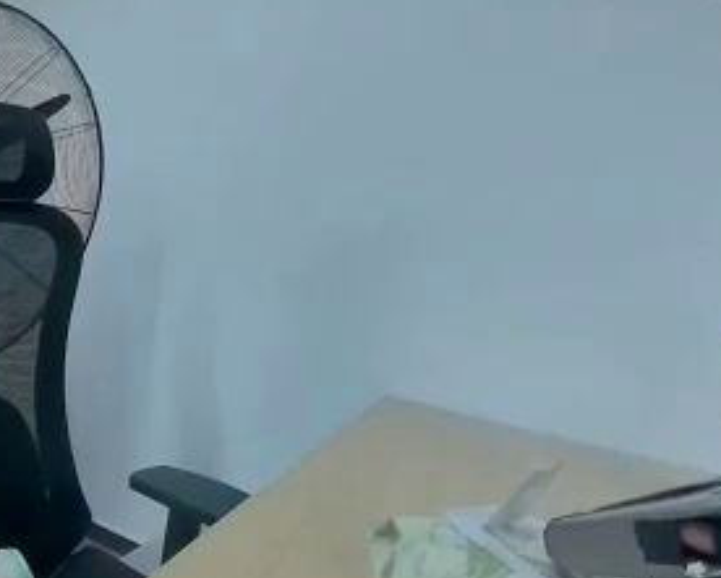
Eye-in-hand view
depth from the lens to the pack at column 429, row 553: 17.9 centimetres
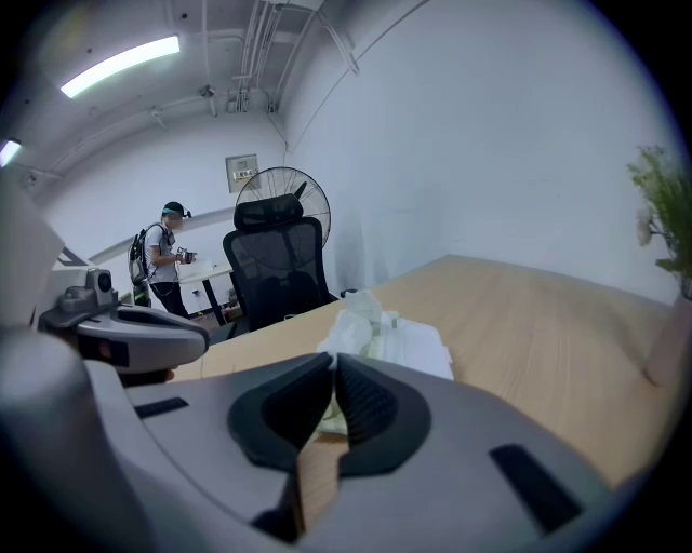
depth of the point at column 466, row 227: 55.8 centimetres
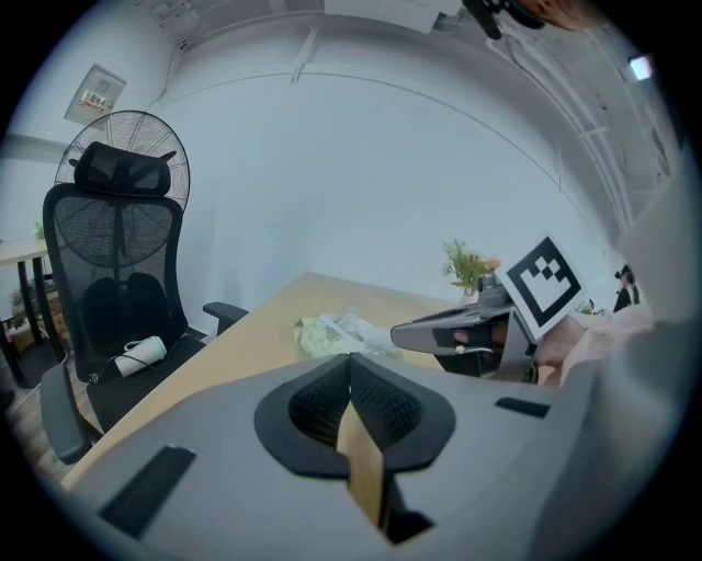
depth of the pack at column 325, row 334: 23.0 centimetres
